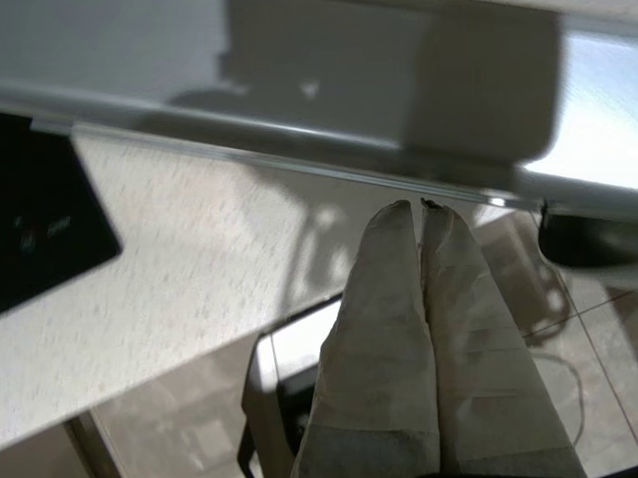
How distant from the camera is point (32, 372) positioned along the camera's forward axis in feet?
1.471

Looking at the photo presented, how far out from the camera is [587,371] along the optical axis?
1120 mm

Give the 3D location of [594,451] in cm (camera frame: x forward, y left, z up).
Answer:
(113.5, -61.9, -47.8)

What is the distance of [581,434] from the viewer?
3.720 feet

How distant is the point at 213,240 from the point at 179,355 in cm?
9.5

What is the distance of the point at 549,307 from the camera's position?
3.679 feet

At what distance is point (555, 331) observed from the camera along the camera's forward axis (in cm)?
112.5

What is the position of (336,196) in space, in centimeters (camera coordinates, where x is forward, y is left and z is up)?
(37.6, -1.2, 3.0)

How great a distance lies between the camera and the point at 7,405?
1.500ft

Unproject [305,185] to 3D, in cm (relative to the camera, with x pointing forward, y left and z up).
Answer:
(38.1, 0.9, 3.8)

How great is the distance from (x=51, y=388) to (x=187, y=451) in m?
0.901

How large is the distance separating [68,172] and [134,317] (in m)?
0.119

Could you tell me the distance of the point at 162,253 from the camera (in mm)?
412

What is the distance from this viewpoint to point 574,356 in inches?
44.20

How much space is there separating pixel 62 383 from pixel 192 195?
19.2 cm

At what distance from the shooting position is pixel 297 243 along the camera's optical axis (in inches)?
15.28
